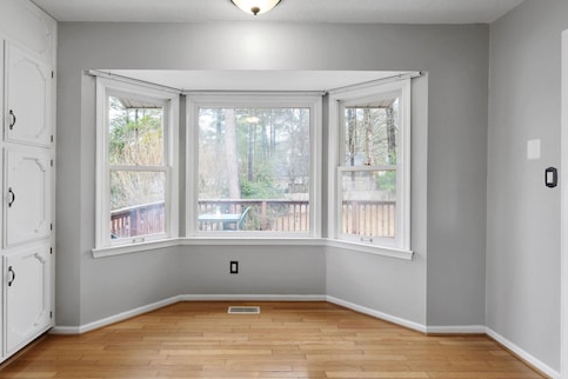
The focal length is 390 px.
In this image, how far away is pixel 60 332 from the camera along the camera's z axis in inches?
116

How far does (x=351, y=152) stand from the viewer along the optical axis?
379 cm

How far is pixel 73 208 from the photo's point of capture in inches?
116

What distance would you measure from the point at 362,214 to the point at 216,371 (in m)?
1.93

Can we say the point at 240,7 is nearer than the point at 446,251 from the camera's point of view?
Yes

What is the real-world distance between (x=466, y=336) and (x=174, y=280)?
2.56 metres

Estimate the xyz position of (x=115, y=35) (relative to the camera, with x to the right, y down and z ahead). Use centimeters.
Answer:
(-135, -124, 297)

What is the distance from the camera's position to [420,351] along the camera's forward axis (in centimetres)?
290

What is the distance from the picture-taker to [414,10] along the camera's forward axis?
2928 millimetres

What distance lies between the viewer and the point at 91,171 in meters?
3.01

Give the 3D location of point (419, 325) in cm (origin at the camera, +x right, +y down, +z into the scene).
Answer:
(108, 109, 326)

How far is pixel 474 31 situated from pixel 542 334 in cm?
227

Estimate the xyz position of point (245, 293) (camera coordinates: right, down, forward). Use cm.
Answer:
(-39, 103, 384)

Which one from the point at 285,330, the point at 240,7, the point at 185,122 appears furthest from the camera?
the point at 185,122

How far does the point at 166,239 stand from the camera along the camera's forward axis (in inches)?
143

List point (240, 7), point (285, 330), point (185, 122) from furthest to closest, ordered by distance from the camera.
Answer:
point (185, 122) > point (285, 330) > point (240, 7)

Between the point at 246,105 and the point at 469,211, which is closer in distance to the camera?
the point at 469,211

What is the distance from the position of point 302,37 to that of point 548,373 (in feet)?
9.38

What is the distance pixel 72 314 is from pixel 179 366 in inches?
43.2

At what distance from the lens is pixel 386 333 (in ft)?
10.4

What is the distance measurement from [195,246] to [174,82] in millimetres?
1577

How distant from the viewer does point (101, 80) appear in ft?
10.0

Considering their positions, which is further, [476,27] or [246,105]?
[246,105]
